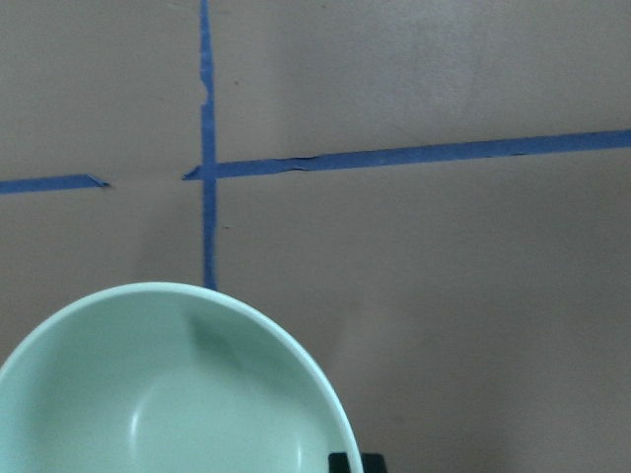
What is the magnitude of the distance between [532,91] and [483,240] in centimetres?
9.1

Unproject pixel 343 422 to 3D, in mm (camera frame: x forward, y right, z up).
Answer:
(163, 10, -67)

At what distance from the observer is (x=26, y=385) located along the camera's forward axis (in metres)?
0.172

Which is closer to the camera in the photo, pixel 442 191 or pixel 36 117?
pixel 442 191

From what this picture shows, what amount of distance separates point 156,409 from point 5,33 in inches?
12.42

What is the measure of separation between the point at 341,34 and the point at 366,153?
77mm

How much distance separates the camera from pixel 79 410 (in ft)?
0.596

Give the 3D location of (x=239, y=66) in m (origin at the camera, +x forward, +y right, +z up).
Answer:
(0.299, -0.051, 0.110)

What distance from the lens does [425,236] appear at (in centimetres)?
27.0

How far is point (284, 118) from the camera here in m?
0.290

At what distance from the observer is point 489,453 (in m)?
0.257

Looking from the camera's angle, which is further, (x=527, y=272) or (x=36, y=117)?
(x=36, y=117)

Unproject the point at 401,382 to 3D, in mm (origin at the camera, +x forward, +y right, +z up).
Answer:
(268, 50, -87)

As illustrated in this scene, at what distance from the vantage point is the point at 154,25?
0.313m

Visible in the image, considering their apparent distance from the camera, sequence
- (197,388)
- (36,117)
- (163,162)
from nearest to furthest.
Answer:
1. (197,388)
2. (163,162)
3. (36,117)

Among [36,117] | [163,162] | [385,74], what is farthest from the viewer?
[36,117]

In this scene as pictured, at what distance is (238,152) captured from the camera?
11.61 inches

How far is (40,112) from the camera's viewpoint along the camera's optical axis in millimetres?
326

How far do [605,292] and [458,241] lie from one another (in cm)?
8.2

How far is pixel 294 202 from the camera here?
286mm

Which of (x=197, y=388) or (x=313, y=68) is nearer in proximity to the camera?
(x=197, y=388)

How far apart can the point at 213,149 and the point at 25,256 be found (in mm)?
156

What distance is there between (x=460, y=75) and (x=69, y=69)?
0.268 m
